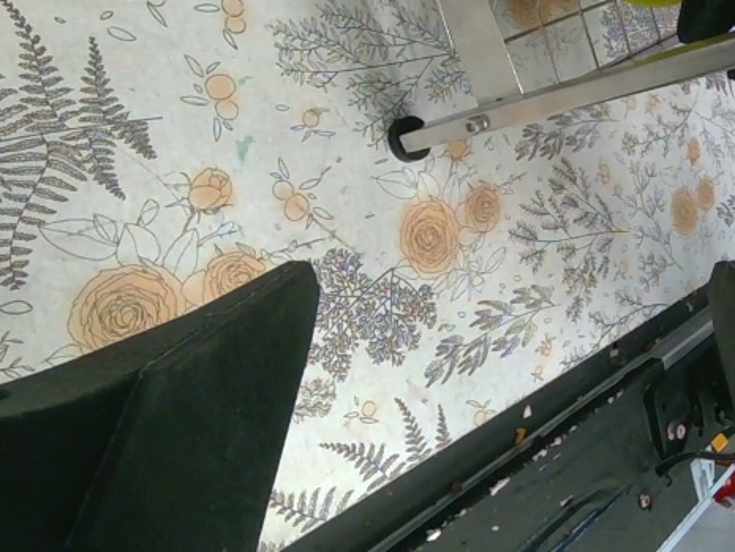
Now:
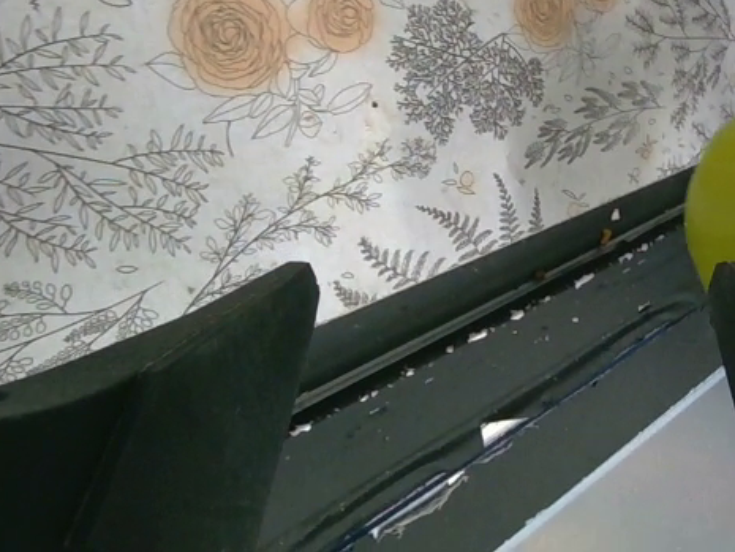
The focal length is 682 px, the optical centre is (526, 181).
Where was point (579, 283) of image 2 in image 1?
[494, 490]
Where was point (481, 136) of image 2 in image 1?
[379, 366]
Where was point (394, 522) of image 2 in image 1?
out of view
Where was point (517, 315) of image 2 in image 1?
[434, 535]
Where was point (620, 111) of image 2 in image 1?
[515, 316]
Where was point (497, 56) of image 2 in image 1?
[387, 289]
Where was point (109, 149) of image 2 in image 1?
hidden
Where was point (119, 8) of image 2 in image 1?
[20, 315]
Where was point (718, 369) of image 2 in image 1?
out of view
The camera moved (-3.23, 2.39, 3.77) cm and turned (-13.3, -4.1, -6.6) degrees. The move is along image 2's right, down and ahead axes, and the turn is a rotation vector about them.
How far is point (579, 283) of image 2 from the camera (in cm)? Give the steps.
In image 1: (494, 490)
Lens distortion: small
Without the rotation = (494, 490) rotated by (13.3, 4.1, 6.6) degrees = (519, 312)
Shift in x = 519 - 579 = -60 px
Pixels from centre = 519 - 526 = -7 px
Depth = (focal length * move right - pixels from centre * move ahead) / shift = (682 * (-3.23) - (-7) * 3.77) / (-60) = (-2202.86 - (-26.39)) / (-60) = -2176.47 / (-60) = 36.3 cm
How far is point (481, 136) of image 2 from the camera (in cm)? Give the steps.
In image 1: (379, 366)
Lens distortion: small
Without the rotation = (379, 366) rotated by (13.3, 4.1, 6.6) degrees = (423, 188)
Shift in x = 423 - 481 = -58 px
Pixels from centre = 423 - 526 = -103 px
Depth = (focal length * move right - pixels from centre * move ahead) / shift = (682 * (-3.23) - (-103) * 3.77) / (-58) = (-2202.86 - (-388.31)) / (-58) = -1814.55 / (-58) = 31.3 cm
